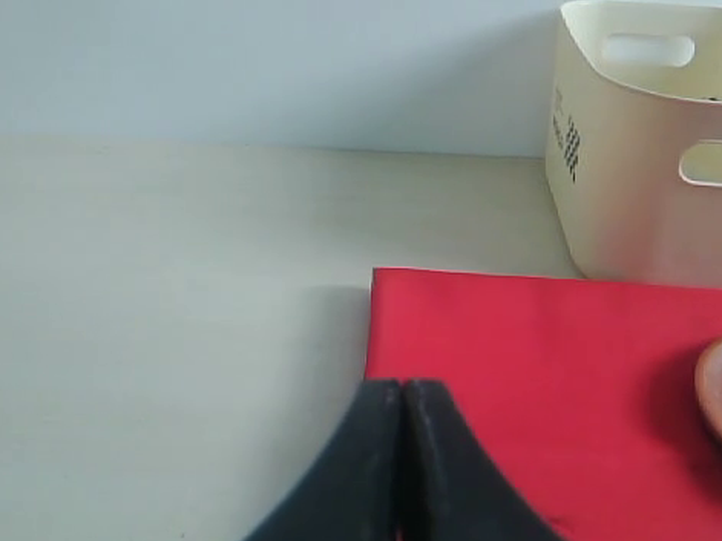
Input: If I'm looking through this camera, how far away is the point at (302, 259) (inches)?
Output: 20.7 in.
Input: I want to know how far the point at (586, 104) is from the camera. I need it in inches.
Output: 19.4 in.
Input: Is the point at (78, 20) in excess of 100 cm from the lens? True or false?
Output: False.
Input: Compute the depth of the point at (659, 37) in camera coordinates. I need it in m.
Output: 0.620 m.
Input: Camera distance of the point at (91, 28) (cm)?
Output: 62.7 cm.
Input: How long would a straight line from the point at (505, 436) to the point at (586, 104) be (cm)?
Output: 24.0 cm.
